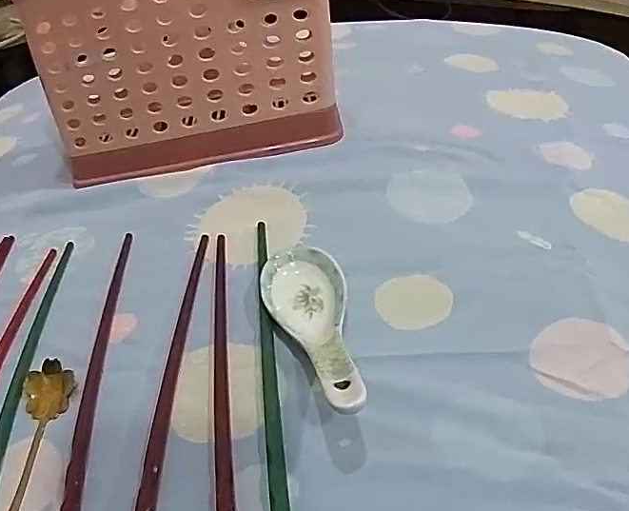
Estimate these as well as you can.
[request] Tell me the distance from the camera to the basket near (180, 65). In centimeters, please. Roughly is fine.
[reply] Roughly 34cm.
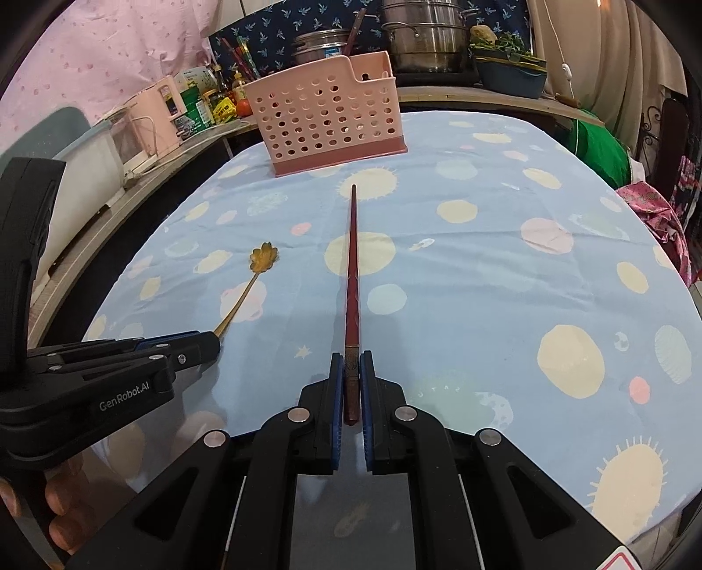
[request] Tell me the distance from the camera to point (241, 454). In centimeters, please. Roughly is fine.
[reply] Roughly 6cm.
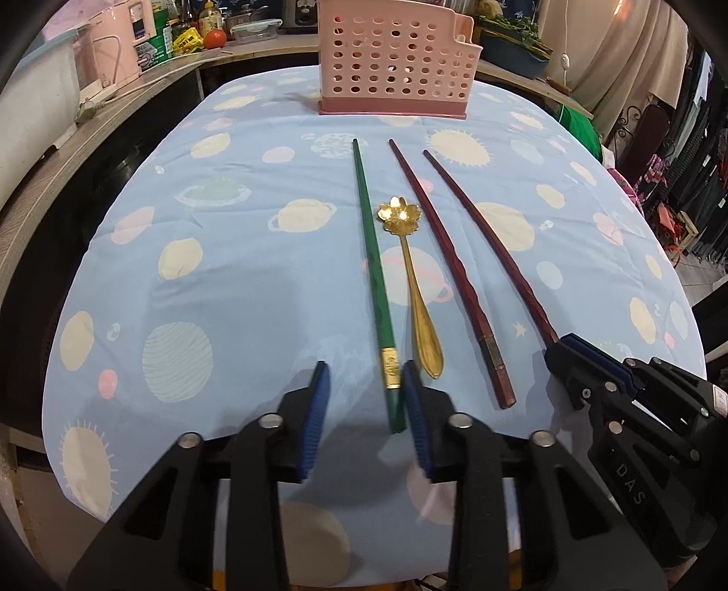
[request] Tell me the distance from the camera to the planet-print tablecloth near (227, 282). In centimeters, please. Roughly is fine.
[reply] Roughly 15cm.
